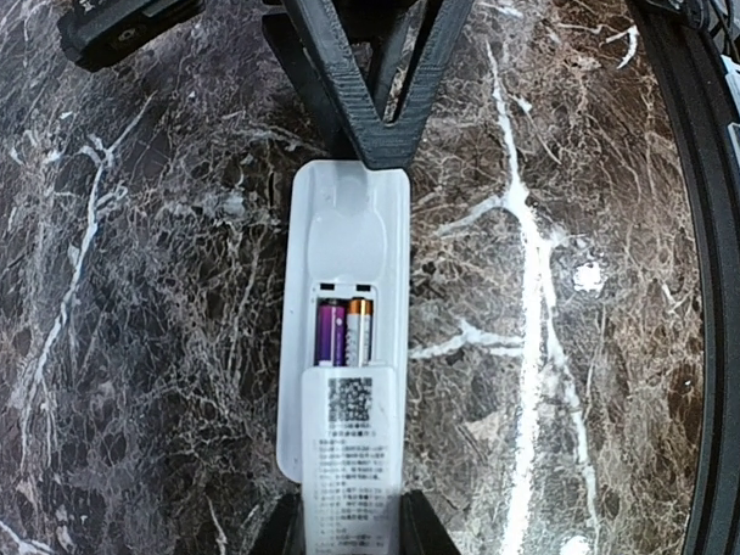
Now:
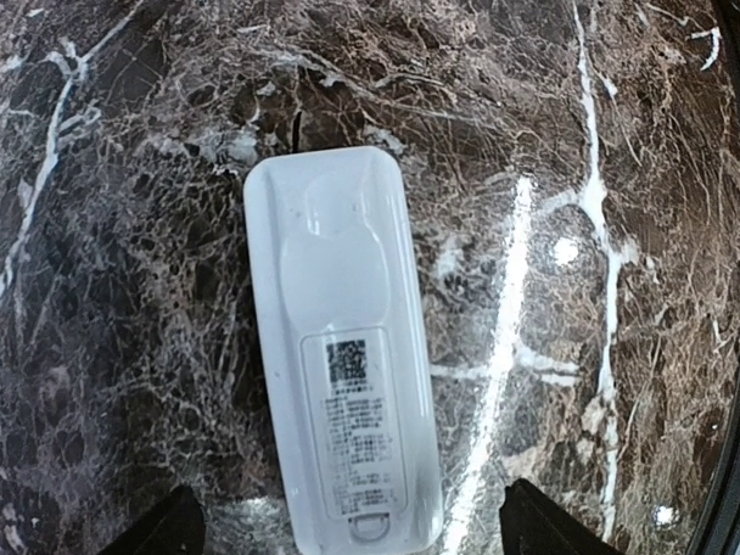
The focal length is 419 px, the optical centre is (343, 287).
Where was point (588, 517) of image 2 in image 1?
[566, 478]
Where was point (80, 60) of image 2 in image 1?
[107, 151]
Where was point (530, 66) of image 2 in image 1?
[449, 104]
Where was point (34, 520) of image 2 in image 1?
[83, 517]
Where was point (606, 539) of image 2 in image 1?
[592, 500]
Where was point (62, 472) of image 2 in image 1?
[108, 470]
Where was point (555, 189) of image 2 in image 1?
[480, 197]
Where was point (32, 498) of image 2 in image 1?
[82, 497]
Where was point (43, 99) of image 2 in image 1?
[81, 182]
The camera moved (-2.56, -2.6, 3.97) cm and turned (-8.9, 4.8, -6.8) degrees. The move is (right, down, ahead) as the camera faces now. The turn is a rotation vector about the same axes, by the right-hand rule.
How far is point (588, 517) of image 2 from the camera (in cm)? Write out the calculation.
Match in image 1: (566, 478)
Lens distortion: too large to triangulate
Depth by eye: about 13.5 cm
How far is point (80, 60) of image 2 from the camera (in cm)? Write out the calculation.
Match in image 1: (107, 151)
Lens distortion: too large to triangulate
Depth by eye: about 13.7 cm
